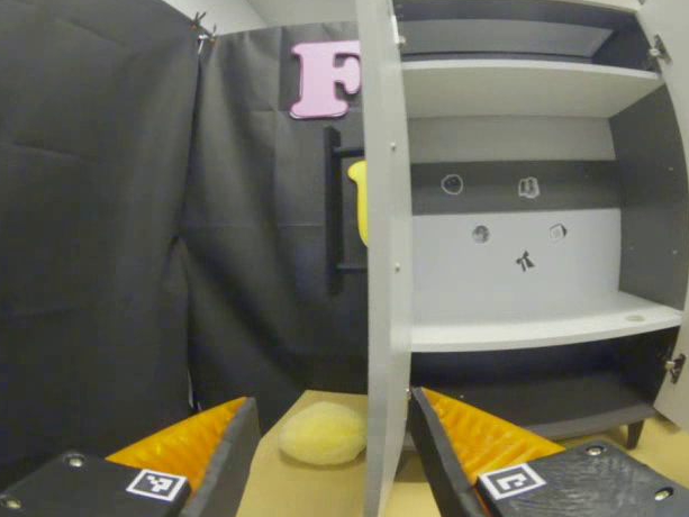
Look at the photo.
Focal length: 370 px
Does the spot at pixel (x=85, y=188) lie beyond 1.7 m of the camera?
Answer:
no
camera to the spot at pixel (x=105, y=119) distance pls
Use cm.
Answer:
approx. 73.9 cm
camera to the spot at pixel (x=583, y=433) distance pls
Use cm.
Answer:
approx. 46.2 cm
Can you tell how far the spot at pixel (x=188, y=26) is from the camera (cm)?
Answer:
approx. 102.6 cm
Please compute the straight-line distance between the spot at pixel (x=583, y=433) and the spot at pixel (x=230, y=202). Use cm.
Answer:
approx. 110.9 cm
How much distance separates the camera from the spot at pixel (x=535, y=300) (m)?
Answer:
approx. 0.739 m
